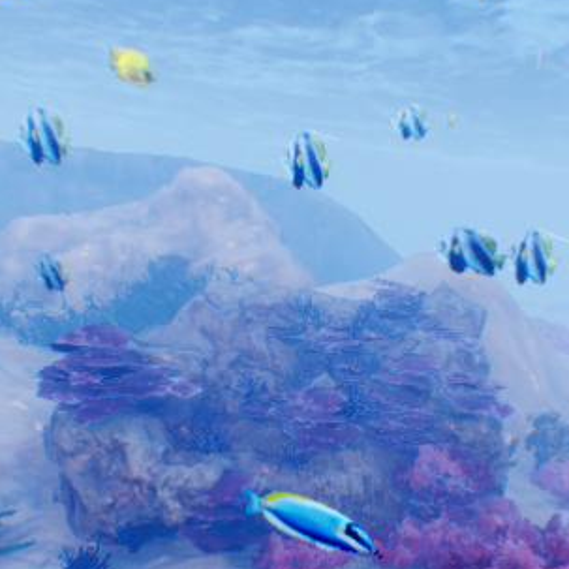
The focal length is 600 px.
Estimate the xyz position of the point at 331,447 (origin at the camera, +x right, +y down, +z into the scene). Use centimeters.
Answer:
(72, 250, 882)

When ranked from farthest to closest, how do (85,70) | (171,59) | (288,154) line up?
1. (85,70)
2. (171,59)
3. (288,154)

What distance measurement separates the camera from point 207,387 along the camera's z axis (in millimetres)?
9856

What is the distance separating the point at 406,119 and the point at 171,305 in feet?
26.9

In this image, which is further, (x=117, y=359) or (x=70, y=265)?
(x=70, y=265)

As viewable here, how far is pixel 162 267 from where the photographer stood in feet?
53.1

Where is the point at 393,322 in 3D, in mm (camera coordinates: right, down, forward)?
(2251, 818, 12142)

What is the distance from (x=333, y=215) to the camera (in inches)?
1022

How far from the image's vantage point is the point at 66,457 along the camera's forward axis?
27.7 feet

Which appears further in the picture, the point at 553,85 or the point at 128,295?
the point at 553,85

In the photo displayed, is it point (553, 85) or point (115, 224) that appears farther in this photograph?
point (553, 85)

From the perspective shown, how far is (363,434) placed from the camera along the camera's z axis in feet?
28.7

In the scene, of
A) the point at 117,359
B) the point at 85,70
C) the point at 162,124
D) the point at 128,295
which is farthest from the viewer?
the point at 162,124

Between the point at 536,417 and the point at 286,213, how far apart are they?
14624mm

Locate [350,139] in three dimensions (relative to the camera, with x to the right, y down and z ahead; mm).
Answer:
(6005, -12317, 55001)

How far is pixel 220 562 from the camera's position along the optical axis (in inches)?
291

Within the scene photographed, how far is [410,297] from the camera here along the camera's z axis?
12080 millimetres

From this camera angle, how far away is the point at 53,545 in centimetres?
799

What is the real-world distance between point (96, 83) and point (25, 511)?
38749 millimetres

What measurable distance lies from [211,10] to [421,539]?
2422 centimetres

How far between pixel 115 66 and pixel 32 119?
3191 mm

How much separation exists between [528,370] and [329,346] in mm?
6730

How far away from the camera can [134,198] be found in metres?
23.5
